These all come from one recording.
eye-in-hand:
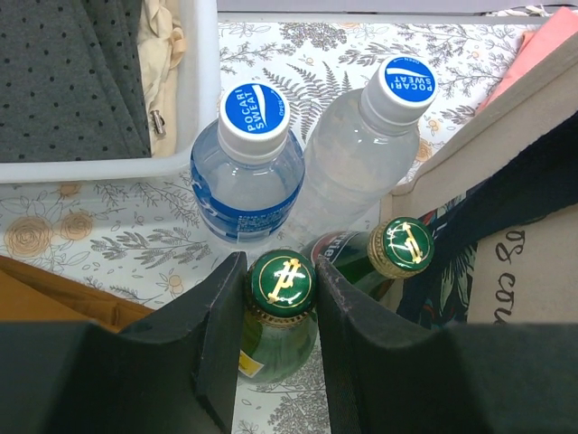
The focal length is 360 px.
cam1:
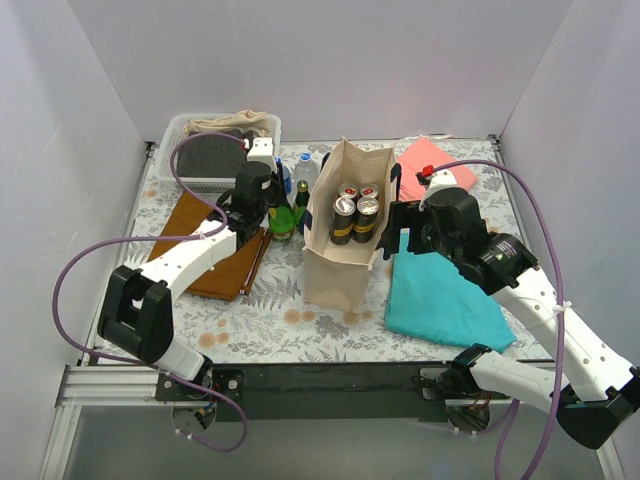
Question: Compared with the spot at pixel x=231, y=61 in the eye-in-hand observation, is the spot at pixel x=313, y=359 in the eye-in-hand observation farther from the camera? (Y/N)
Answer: N

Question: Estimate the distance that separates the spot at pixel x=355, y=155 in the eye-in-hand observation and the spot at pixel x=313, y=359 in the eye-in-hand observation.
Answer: 20.1 cm

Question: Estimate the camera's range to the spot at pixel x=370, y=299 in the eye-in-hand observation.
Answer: 9.6 cm

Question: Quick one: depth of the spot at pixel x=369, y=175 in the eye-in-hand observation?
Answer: 20.5 cm

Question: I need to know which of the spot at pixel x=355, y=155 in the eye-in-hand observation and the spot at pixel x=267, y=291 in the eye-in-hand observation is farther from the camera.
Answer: The spot at pixel x=355, y=155 in the eye-in-hand observation

